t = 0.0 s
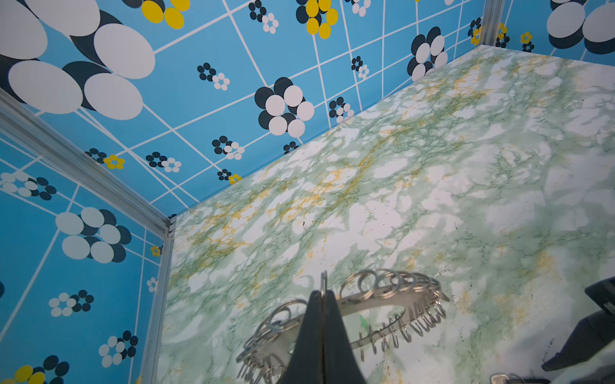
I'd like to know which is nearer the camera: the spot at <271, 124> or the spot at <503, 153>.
spot at <503, 153>

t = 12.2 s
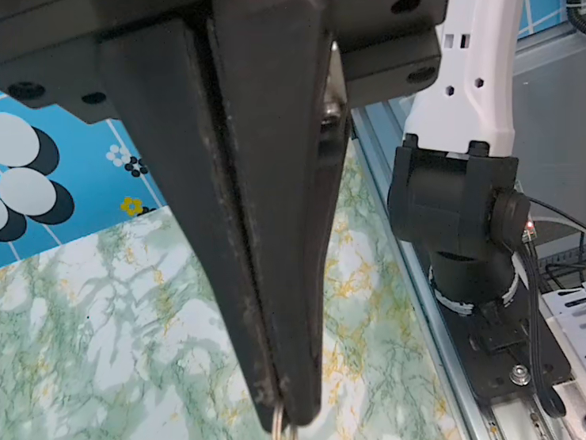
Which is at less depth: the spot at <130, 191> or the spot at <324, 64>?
spot at <324, 64>

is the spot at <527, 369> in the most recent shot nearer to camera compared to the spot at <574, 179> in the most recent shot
yes

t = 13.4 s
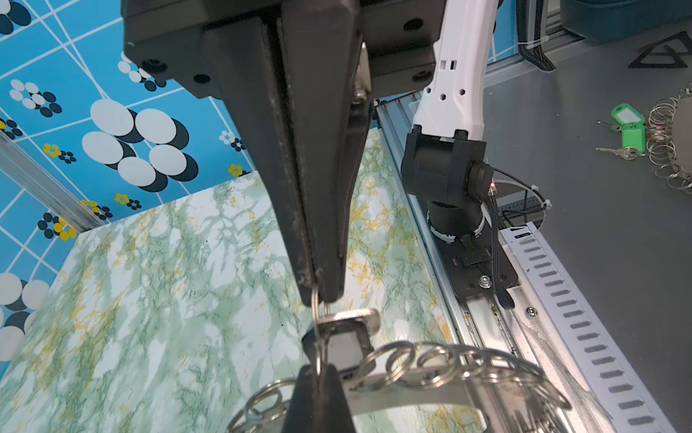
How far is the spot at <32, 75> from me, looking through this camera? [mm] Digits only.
538

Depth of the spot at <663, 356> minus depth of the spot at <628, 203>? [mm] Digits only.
-91

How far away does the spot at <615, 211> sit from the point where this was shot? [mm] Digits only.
428

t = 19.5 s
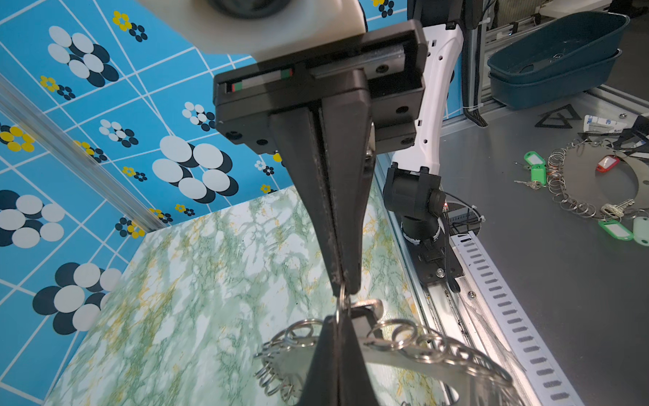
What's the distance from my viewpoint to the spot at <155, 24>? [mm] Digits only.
491

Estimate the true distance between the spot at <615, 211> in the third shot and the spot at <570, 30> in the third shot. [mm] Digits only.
389

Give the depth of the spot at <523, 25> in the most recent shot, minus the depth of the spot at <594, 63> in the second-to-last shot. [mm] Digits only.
288

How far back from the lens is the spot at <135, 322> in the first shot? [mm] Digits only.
452

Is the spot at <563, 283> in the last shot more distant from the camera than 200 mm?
yes

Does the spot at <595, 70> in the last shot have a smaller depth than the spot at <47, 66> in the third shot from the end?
no

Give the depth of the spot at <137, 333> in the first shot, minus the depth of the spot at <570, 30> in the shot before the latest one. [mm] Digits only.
-192

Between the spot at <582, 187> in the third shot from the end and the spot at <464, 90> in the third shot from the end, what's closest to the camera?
spot at <464, 90> in the third shot from the end

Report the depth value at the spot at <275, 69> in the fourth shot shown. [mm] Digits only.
105

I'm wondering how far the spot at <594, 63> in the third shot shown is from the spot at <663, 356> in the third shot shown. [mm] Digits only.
452

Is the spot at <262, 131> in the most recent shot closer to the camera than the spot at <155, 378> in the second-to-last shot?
yes

